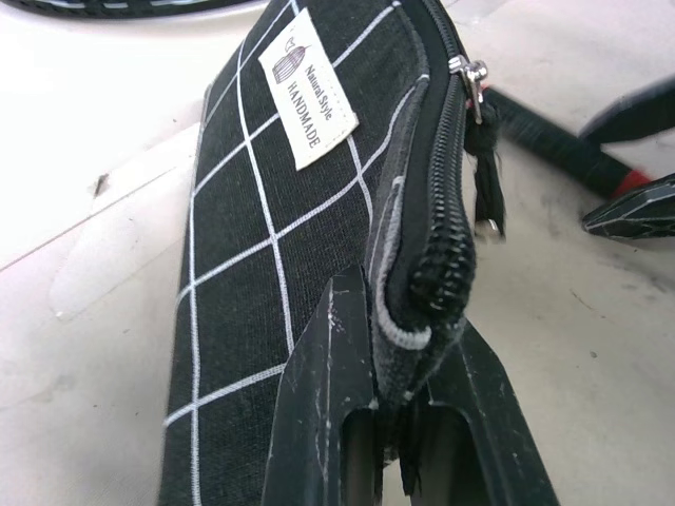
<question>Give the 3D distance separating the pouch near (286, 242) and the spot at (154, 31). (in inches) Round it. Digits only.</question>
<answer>10</answer>
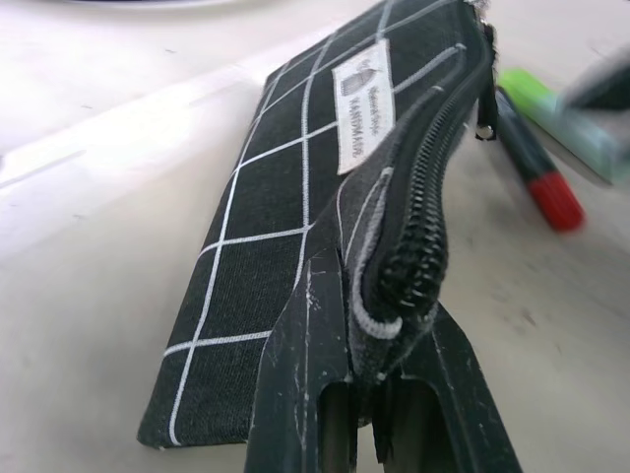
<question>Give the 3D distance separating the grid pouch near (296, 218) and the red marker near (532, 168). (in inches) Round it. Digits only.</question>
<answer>6</answer>
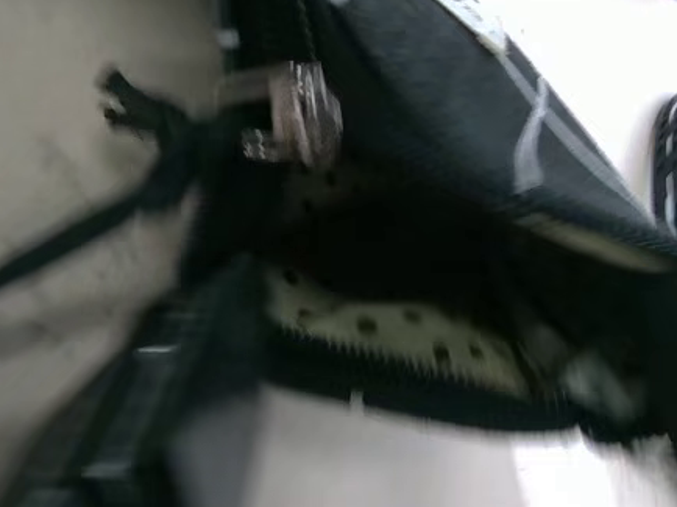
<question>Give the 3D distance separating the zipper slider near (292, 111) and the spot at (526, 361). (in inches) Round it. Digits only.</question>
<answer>2</answer>
